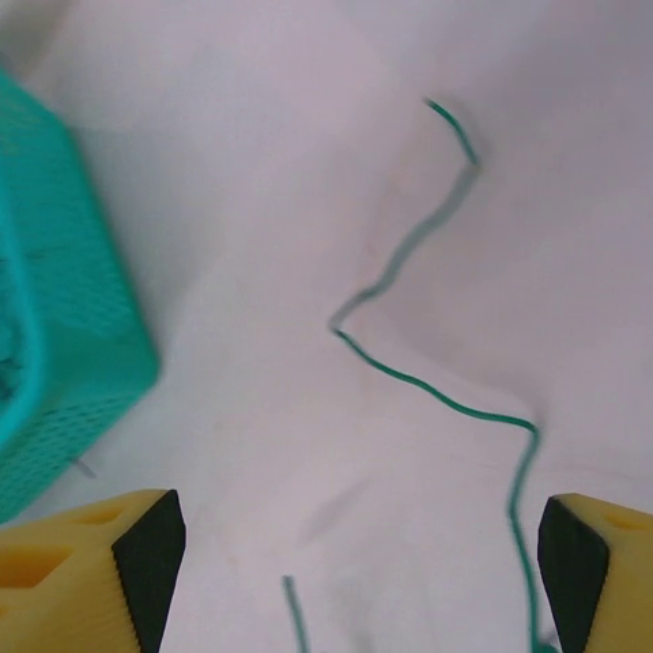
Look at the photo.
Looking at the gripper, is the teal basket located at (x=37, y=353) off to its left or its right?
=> Left
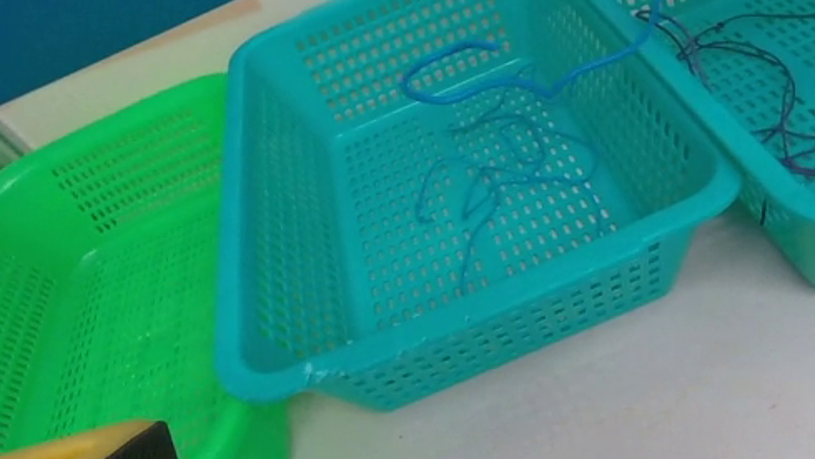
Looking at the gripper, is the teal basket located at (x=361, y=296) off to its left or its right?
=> Left
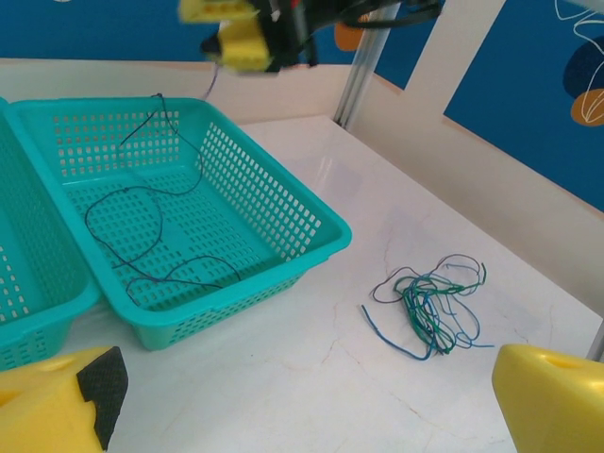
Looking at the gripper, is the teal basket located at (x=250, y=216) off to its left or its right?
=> Left
